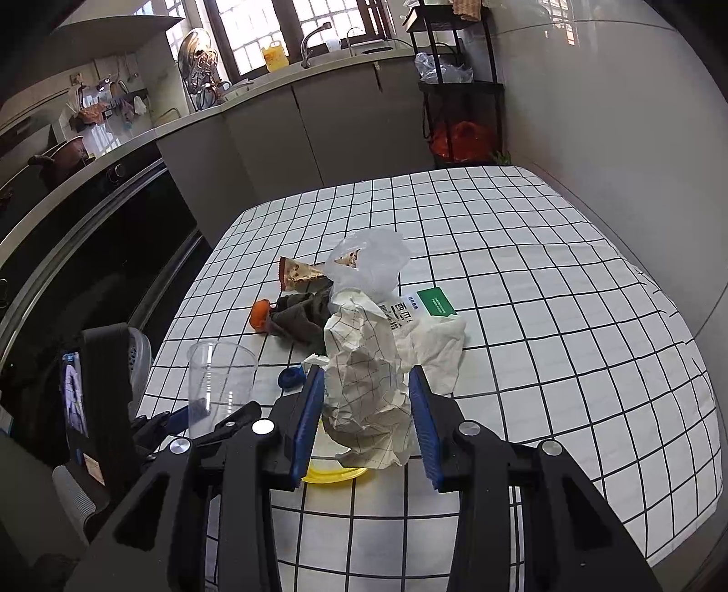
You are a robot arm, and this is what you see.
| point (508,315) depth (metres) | 0.252 |
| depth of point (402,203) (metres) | 0.453 |
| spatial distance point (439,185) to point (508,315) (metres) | 0.327 |
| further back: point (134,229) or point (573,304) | point (134,229) |
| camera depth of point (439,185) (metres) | 0.475 |
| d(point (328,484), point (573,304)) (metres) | 0.290 |
